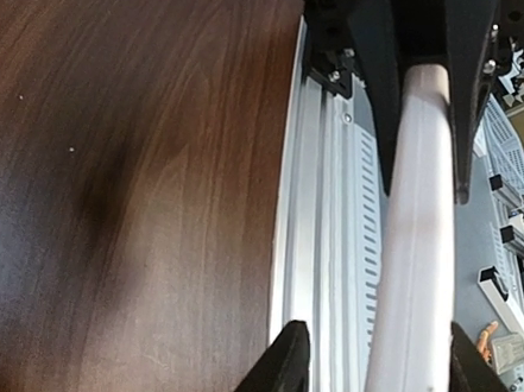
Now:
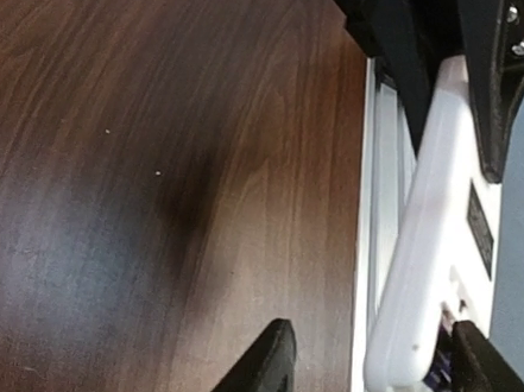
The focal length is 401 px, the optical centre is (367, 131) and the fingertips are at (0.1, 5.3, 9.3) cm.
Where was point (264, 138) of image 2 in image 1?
[186, 121]
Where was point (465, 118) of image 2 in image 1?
[444, 132]
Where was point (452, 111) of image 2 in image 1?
[431, 123]
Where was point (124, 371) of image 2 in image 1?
[29, 372]
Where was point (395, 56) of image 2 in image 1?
[370, 55]
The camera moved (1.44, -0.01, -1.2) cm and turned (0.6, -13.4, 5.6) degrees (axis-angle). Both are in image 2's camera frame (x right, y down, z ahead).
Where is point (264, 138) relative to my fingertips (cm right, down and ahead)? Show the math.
Same point in image 1: (186, 121)
Lens distortion: too large to triangulate
Depth ≈ 29.2 cm
Right of the camera ≈ -7.7 cm
Down from the camera ≈ 0.5 cm
Offset = (right, down, depth) − fingertips = (-7.7, 0.5, 29.2) − (0.1, 5.3, 9.3) = (-7.8, -4.8, 19.9) cm
Between the fingers? no
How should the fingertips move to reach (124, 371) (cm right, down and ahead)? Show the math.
Same point in image 1: (29, 372)
Lens distortion: too large to triangulate
Depth ≈ 15.6 cm
Right of the camera ≈ -12.7 cm
Down from the camera ≈ 12.4 cm
Offset = (right, down, depth) − fingertips = (-12.7, 12.4, 15.6) − (0.1, 5.3, 9.3) = (-12.8, 7.1, 6.3) cm
Between the fingers? no
